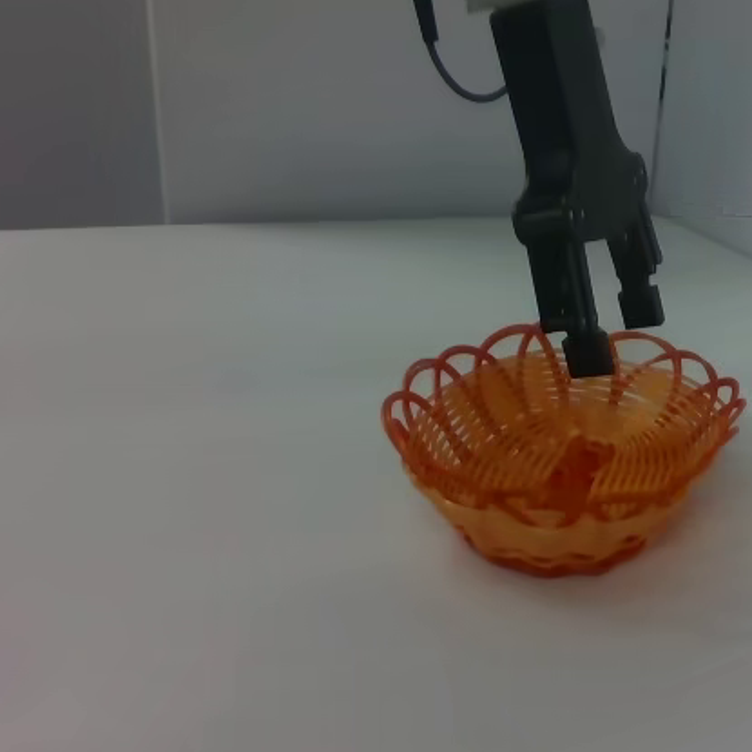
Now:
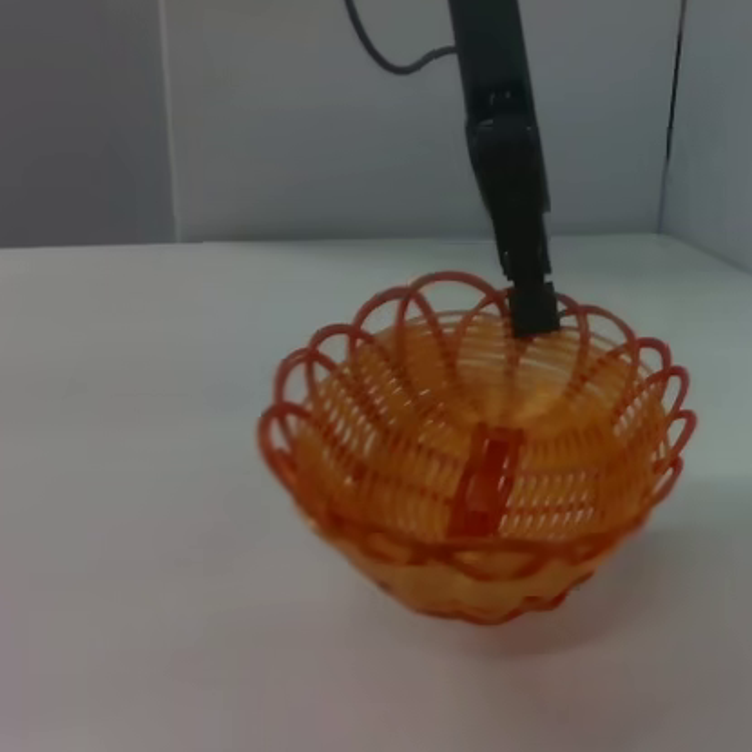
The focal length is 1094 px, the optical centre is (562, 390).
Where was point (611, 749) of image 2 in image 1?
[607, 714]
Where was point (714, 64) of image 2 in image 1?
[707, 45]
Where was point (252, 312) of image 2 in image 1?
[245, 292]
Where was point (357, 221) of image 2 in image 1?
[349, 203]
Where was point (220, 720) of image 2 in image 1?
[219, 687]
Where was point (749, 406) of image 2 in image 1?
[742, 384]
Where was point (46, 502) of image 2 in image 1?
[41, 477]
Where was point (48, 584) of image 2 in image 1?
[44, 556]
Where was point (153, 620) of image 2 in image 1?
[150, 591]
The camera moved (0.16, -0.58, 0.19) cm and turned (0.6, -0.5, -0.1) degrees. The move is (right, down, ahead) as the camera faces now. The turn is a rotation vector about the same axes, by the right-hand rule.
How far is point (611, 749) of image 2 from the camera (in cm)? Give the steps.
Match in image 1: (607, 714)
Lens distortion: small
With the camera's turn undone = (607, 714) rotated by (-0.6, 0.5, 0.1) degrees = (616, 727)
Disparity in y = 727 - 749 = -22 px
Pixels from centre = 727 - 390 = 337 px
Depth = (focal length · move down - pixels from centre · move ahead) / disparity = (1094 · (-0.58) - 337 · 0.19) / (-22) = (-634.52 - 64.03) / (-22) = -698.55 / (-22) = 31.8 cm
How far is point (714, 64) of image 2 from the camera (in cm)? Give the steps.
Match in image 1: (707, 45)
Lens distortion: small
With the camera's turn undone = (707, 45) rotated by (-0.6, 0.5, 0.1) degrees = (717, 57)
Disparity in y = 57 - 64 = -7 px, too small to triangulate
Estimated depth ≈ 87.3 cm
